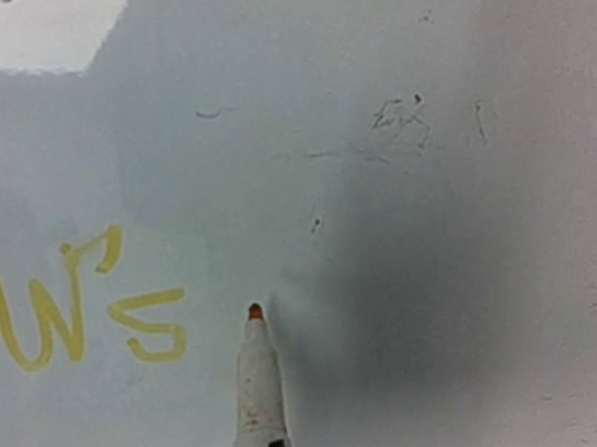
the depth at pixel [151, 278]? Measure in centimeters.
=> 15.1 centimeters
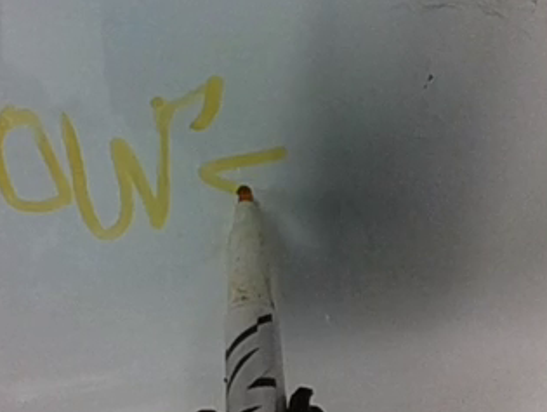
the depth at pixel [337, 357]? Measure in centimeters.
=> 17.3 centimeters
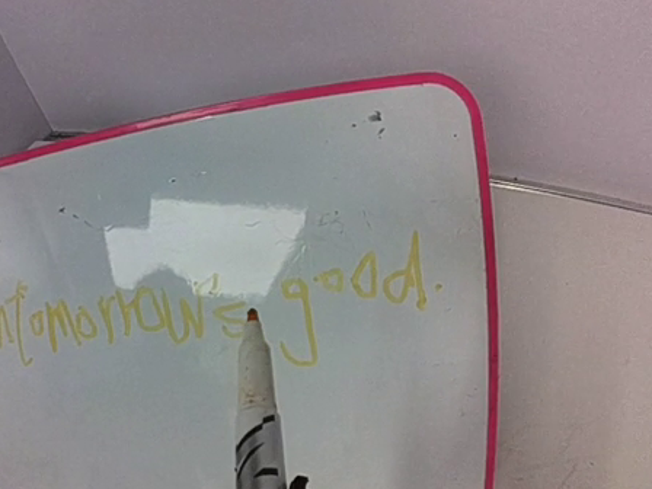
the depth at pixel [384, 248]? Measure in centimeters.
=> 24.9 centimeters
